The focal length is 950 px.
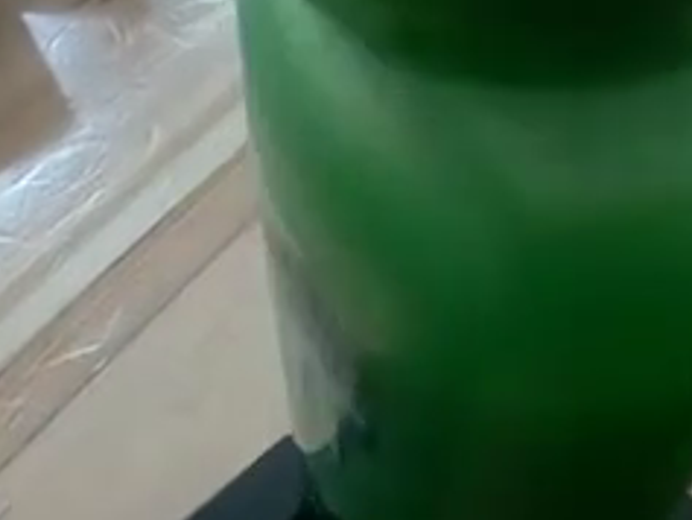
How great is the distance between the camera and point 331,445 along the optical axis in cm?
6.4

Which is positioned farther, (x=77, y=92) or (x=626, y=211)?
(x=77, y=92)

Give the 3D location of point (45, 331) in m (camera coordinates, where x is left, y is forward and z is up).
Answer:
(0.040, 0.125, -0.010)

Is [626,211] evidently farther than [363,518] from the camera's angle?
No

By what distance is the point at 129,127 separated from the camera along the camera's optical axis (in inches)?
5.78

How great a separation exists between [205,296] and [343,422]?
0.228 ft

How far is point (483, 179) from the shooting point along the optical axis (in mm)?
44

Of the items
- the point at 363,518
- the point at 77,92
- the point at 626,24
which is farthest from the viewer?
the point at 77,92

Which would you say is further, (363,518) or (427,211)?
(363,518)

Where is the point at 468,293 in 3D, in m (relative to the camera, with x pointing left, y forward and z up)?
(-0.006, 0.044, -0.002)

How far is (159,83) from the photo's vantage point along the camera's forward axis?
15.2cm

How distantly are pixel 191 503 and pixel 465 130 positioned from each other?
0.251 feet

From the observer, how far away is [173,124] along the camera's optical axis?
147 millimetres

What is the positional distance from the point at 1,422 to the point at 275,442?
0.04 metres

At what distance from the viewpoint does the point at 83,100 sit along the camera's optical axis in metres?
0.15

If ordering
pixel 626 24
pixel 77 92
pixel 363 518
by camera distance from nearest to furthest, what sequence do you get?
pixel 626 24
pixel 363 518
pixel 77 92

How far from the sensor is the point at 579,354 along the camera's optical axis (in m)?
0.04

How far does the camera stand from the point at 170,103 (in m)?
0.15

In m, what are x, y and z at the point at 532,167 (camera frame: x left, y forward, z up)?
(-0.008, 0.043, 0.004)

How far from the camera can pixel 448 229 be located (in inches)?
1.74

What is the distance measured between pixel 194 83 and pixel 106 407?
5.8cm
